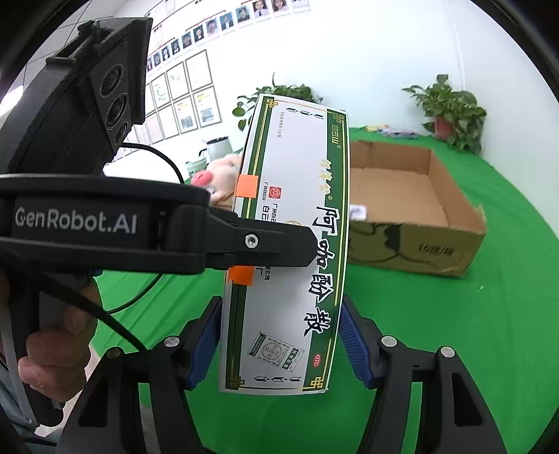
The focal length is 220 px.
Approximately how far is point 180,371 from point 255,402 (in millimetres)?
141

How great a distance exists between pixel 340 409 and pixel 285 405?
50 millimetres

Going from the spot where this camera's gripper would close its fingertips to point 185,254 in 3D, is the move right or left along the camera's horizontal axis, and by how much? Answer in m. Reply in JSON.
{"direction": "left", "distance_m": 0.027}

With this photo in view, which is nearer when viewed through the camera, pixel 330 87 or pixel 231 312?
pixel 231 312

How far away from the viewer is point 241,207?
0.353 ft

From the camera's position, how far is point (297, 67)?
3.561ft

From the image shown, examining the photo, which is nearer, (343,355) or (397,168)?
(343,355)

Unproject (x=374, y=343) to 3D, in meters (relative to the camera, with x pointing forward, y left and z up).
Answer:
(0.073, -0.037, -0.040)

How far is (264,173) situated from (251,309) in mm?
71

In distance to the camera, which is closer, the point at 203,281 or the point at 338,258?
the point at 338,258

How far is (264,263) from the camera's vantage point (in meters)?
0.089

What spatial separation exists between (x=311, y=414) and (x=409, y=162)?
593mm

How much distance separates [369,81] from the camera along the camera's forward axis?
981 millimetres

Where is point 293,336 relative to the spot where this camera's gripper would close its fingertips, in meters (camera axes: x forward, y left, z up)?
(-0.025, -0.006, -0.013)

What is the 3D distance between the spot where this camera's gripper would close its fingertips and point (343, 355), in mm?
111

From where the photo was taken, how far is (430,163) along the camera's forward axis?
17.22 inches

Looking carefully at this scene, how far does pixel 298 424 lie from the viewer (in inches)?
5.33

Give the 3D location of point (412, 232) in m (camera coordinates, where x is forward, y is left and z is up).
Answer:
(0.210, -0.148, 0.011)

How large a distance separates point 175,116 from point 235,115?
113.4 cm

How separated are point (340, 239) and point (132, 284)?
35.0cm

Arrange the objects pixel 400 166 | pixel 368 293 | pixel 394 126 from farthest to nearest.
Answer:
pixel 394 126 → pixel 400 166 → pixel 368 293

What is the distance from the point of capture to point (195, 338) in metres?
0.077

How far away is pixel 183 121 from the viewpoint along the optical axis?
5.521 ft

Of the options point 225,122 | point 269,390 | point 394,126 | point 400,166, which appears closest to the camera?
point 269,390

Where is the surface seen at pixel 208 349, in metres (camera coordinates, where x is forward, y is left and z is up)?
(0.083, 0.033, -0.048)

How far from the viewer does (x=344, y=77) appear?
1.026m

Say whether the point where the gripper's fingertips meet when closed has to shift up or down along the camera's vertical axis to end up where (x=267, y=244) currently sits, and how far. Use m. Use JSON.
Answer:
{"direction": "up", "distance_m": 0.035}
